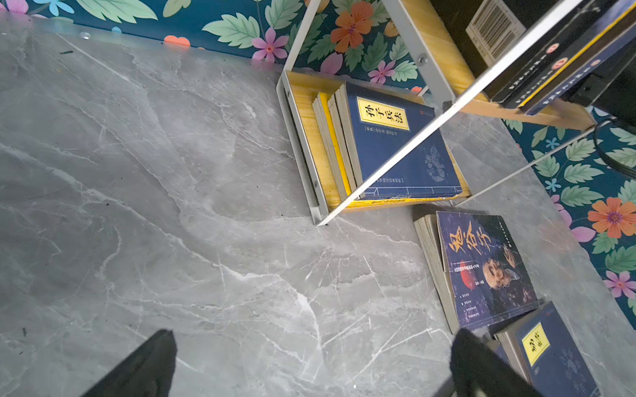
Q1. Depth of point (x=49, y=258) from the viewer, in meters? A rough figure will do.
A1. Roughly 0.21 m.

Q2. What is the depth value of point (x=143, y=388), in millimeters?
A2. About 78 mm.

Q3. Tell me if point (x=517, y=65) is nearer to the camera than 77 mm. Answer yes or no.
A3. No

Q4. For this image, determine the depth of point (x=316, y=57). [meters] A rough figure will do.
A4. 0.48 m from the camera.

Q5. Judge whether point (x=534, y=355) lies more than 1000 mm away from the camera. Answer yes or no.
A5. No

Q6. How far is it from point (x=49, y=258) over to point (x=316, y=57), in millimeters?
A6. ~428 mm

